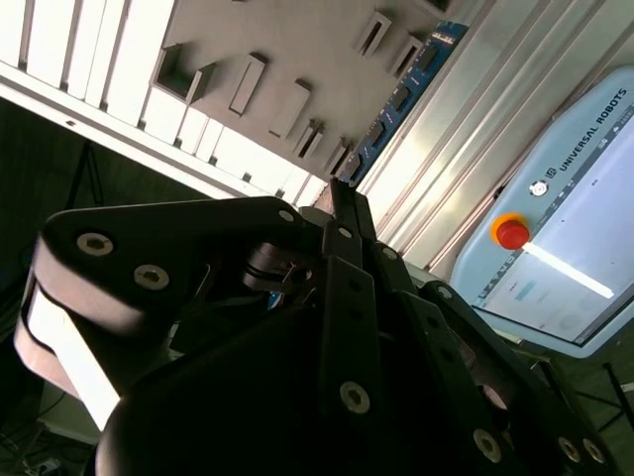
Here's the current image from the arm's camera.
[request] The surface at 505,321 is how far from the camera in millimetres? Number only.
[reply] 469
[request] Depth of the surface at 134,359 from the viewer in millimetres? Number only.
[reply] 69
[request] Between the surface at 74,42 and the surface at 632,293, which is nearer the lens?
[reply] surface at 74,42
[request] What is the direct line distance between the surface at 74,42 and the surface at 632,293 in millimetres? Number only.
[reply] 647
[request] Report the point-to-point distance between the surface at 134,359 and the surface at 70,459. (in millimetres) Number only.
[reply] 2629
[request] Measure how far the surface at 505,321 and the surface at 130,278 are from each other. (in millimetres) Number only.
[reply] 486
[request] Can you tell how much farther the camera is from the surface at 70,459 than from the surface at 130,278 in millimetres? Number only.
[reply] 1987
